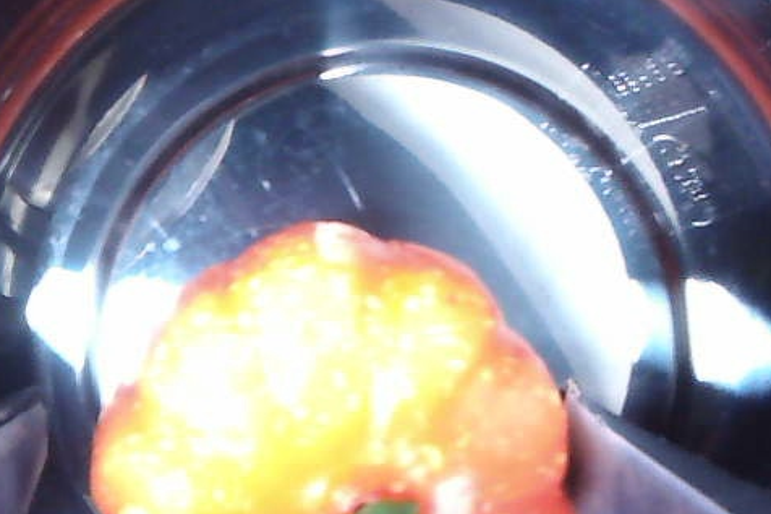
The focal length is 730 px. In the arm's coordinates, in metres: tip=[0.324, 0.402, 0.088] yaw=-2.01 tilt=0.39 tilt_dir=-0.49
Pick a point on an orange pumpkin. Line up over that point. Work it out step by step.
Orange pumpkin: at (324, 432)
Going straight down, the gripper lands at: (302, 408)
Error right in the image ≈ 0.002 m
Error up in the image ≈ 0.003 m
Image right, in the arm's axes = (cos(yaw), sin(yaw)) = (cos(-2.01), sin(-2.01)) = (-0.425, -0.905)
Image up, in the arm's axes = (-sin(yaw), cos(yaw)) = (0.905, -0.425)
Move = error right · image right + error up · image up = 0.002 · (-0.425, -0.905) + 0.003 · (0.905, -0.425) = (0.002, -0.003) m
Goal = tip + move = (0.324, 0.402) + (0.002, -0.003) = (0.326, 0.399) m
Length of the move = √(0.002² + (-0.003)²) = 0.004 m
Already lined up (within 0.02 m)? 0.004 < 0.02, so yes
